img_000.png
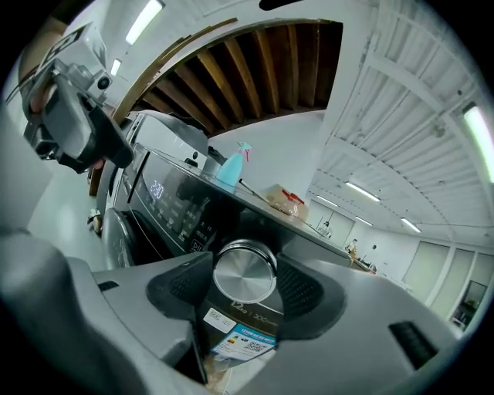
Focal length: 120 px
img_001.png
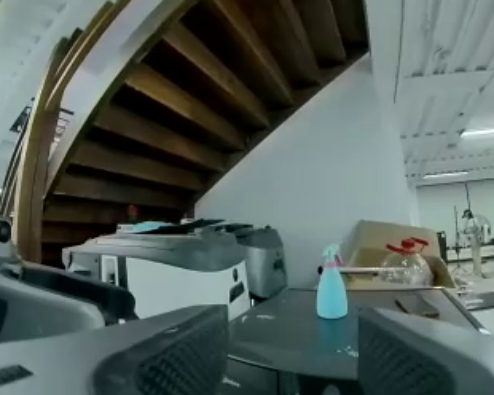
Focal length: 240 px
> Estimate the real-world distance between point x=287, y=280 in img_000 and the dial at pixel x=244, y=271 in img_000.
0.1 feet
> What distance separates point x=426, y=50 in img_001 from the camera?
5.3 feet
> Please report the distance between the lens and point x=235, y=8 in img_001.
3.5 feet
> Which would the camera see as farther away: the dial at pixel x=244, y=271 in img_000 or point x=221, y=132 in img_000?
point x=221, y=132 in img_000
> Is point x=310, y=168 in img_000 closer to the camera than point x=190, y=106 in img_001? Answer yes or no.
no
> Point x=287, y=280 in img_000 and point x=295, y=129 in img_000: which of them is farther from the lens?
point x=295, y=129 in img_000
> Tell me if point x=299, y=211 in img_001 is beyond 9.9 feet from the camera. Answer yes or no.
no
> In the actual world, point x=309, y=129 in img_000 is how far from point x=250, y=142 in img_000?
3.1 feet
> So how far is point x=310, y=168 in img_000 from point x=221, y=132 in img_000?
5.4 feet
